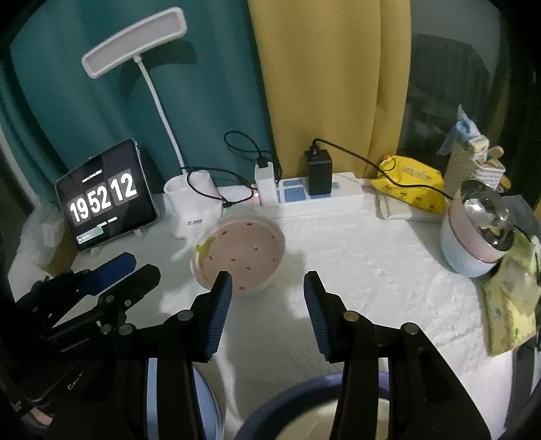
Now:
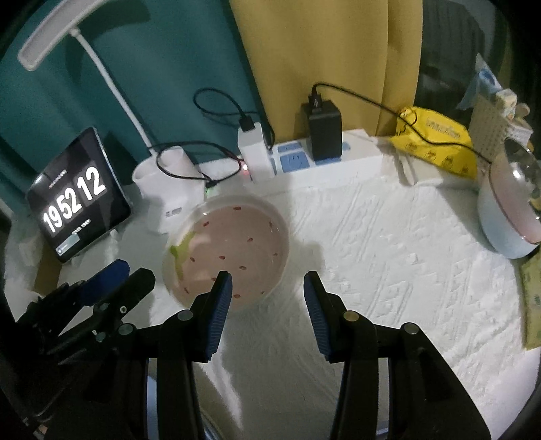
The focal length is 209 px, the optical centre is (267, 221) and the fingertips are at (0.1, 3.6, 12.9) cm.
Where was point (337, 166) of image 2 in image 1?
[327, 200]
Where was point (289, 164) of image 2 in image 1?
[290, 196]
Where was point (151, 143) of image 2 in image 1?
[184, 164]
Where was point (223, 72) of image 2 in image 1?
[248, 120]
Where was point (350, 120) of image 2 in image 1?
[342, 164]
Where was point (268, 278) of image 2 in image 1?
[266, 277]
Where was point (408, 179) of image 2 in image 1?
[382, 213]
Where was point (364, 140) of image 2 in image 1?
[351, 181]
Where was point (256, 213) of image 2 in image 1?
[263, 229]
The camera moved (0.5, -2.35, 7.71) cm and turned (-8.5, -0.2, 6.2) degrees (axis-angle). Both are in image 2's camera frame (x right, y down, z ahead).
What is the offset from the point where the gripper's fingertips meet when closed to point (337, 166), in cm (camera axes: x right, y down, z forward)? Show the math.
In image 1: (327, 200)
Lens distortion: too large to triangulate
Depth ≈ 24.3 cm
Right of the camera ≈ 8.7 cm
Down from the camera ≈ -6.8 cm
From the fingertips = (right, down, depth) - fingertips = (8.7, -6.8, 24.3) - (0.1, 3.6, 12.9) = (8.6, -10.4, 11.4) cm
Between the fingers? no
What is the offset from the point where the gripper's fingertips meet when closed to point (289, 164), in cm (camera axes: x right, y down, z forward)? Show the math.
In image 1: (290, 196)
Lens distortion: small
Corrected for the turn = (290, 196) rotated by (8.5, 0.2, -6.2) degrees = (287, 161)
Shift in y = 161 - 164 = -3 px, too small to triangulate
Depth ≈ 25.7 cm
Right of the camera ≈ 2.8 cm
Down from the camera ≈ -7.2 cm
From the fingertips = (right, down, depth) - fingertips = (2.8, -7.2, 25.7) - (0.1, 3.6, 12.9) = (2.7, -10.8, 12.8) cm
Between the fingers? no
